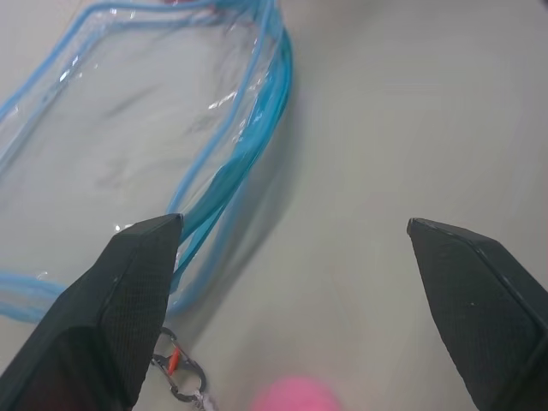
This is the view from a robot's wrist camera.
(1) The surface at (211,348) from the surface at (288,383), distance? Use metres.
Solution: Around 0.035 m, point to point.
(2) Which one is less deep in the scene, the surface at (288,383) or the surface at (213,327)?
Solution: The nearer one is the surface at (288,383).
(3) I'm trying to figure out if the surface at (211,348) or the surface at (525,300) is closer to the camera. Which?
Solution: The surface at (525,300).
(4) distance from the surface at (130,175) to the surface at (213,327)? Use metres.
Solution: It comes to 0.118 m.
